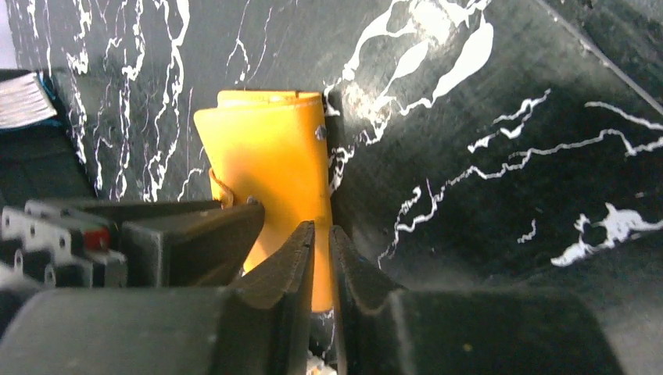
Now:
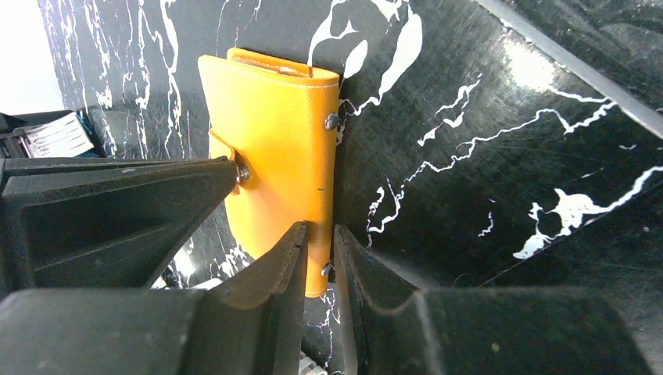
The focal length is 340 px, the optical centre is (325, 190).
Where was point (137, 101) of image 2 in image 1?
[124, 70]
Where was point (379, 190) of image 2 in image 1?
[416, 190]
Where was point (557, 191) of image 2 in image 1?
[607, 205]
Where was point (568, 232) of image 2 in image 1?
[611, 244]
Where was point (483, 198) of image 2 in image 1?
[530, 207]
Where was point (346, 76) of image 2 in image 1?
[397, 75]
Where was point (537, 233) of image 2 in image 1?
[580, 242]
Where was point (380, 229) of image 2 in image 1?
[410, 227]
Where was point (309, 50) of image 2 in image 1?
[358, 43]
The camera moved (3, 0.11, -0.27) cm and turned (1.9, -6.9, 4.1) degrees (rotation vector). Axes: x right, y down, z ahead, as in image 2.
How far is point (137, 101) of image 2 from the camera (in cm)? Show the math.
Match in image 1: (124, 70)
Lens distortion: small
Without the rotation = (124, 70) rotated by (-1.9, 6.9, -4.1) degrees = (171, 102)
Parallax in x = 171 - 137 = 34 px
Pixels from centre = 171 - 325 = -154 px
Depth = (focal length * move right - pixels from centre * move ahead) / parallax = (340 * 3 - (-154) * (-0.27)) / 34 = (1020 - 41.58) / 34 = 978.42 / 34 = 28.8 cm
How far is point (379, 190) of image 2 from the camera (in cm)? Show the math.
Match in image 1: (416, 190)
Lens distortion: small
Without the rotation = (416, 190) rotated by (-1.9, 6.9, -4.1) degrees = (462, 193)
Parallax in x = 462 - 379 = 83 px
Pixels from centre = 462 - 325 = 137 px
Depth = (focal length * move right - pixels from centre * move ahead) / parallax = (340 * 3 - 137 * (-0.27)) / 83 = (1020 - (-36.99)) / 83 = 1056.99 / 83 = 12.7 cm
